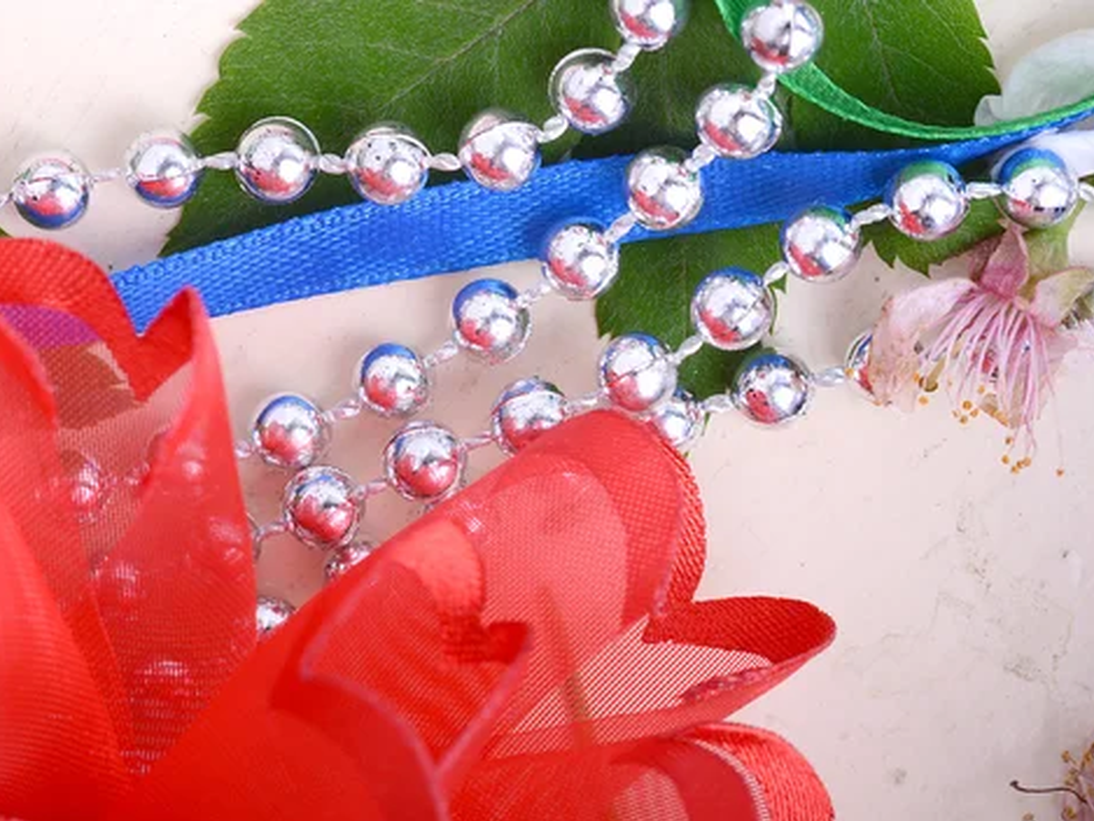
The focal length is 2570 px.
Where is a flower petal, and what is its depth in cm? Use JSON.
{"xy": [908, 334], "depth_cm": 23.6}
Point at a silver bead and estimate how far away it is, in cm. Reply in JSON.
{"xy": [738, 122], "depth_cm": 22.7}
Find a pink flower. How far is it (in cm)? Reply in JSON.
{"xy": [980, 337], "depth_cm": 23.6}
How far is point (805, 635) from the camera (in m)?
0.215
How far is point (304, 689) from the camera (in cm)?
18.9
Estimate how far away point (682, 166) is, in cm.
23.0
